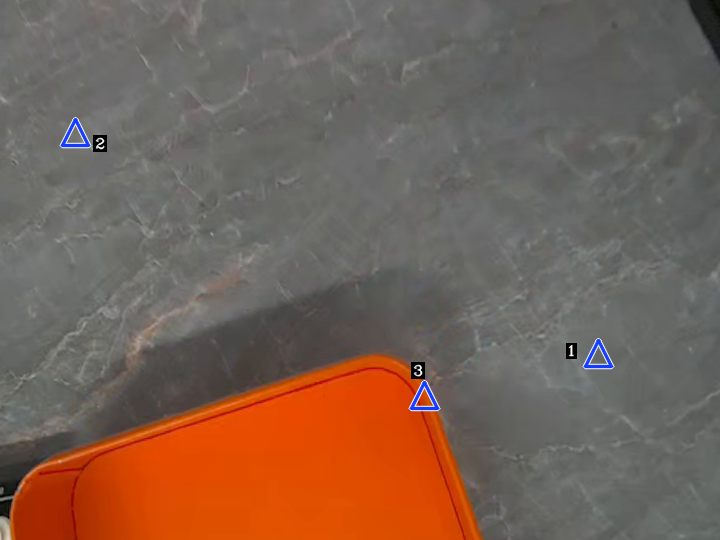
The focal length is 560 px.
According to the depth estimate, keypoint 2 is 32.2 centimetres from the camera.
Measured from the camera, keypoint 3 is 22.9 centimetres away.
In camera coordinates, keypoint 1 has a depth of 29.0 centimetres.
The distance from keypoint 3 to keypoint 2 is 25.6 centimetres.
